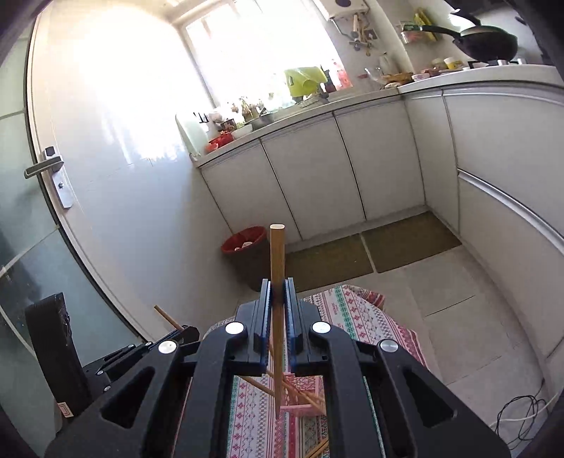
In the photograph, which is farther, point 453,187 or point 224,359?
point 453,187

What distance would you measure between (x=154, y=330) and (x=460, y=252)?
1267 millimetres

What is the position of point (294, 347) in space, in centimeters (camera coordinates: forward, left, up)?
(7.0, -0.5, -4.1)

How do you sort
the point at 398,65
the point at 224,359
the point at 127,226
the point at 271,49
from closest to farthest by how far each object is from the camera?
the point at 224,359
the point at 127,226
the point at 398,65
the point at 271,49

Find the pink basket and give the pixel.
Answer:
[305, 387]

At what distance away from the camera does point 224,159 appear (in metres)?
1.123

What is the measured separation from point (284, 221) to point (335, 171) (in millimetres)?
413

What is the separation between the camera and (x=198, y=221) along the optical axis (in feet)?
3.447

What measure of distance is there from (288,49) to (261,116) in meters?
0.701

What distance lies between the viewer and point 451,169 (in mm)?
671

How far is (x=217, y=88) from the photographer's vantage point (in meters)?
1.467

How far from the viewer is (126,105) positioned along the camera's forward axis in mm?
661

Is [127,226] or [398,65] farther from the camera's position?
[398,65]

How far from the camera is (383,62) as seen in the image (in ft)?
3.343

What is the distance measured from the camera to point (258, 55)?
1.308 m

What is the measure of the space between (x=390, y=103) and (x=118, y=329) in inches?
55.58

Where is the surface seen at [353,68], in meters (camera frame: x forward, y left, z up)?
(1.177, -0.540, 1.203)

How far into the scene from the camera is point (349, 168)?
1.066m
